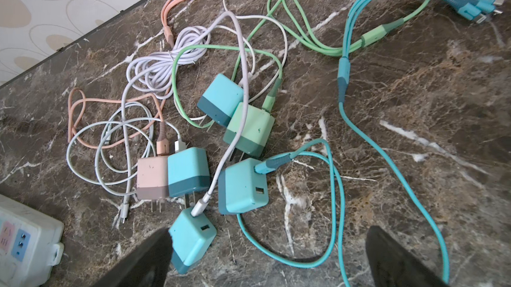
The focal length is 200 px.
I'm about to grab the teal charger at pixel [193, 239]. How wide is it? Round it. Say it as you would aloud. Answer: Four centimetres
